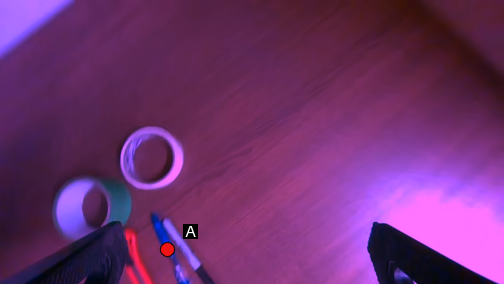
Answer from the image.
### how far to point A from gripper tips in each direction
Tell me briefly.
To get to point A: 126mm left, 236mm down and 209mm forward.

